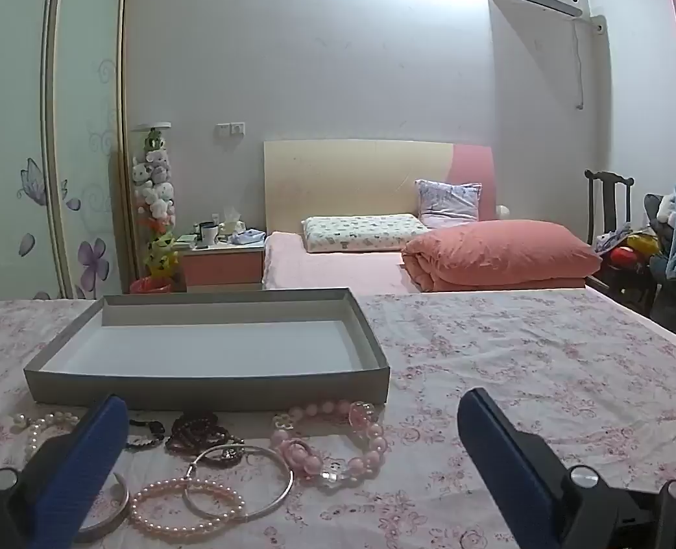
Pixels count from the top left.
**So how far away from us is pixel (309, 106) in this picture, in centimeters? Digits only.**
223.9

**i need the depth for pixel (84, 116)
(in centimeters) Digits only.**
158.6

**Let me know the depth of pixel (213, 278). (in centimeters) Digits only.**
209.8

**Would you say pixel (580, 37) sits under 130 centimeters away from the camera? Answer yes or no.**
no

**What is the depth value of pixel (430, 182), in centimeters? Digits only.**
232.4

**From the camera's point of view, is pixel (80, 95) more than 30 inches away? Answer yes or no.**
yes

